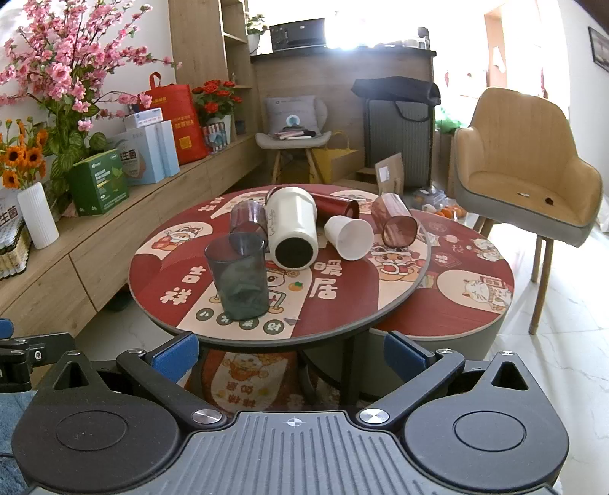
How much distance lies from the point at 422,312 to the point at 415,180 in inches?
62.95

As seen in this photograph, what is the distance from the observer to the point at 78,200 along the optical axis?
28.93 inches

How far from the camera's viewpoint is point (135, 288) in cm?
40.3

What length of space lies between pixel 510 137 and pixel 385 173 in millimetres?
720

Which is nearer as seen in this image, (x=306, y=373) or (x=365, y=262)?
(x=365, y=262)

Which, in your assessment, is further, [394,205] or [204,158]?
[204,158]

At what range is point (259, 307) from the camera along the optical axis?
1.064ft

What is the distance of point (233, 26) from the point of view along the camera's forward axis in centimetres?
145.3

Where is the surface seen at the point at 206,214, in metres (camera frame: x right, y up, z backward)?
(-0.203, 0.120, -0.635)

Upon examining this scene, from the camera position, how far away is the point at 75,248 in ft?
2.01

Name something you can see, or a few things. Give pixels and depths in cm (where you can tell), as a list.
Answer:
- red bottle [335,206]: 46.9 cm
- grey clear cup [247,217]
- reddish clear cup [394,221]
- clear grey-green cup [240,276]
- round red table [343,305]: 34.2 cm
- small white cup [350,236]: 40.5 cm

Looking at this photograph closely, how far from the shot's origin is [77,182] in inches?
27.38

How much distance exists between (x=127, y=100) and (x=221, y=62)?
94.5cm

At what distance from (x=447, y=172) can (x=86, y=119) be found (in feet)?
6.83

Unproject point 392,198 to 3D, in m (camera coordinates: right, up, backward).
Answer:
(0.169, 0.115, -0.457)

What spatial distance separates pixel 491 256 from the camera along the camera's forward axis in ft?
1.62

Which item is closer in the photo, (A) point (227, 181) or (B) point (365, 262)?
(B) point (365, 262)

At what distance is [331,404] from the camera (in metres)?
0.63
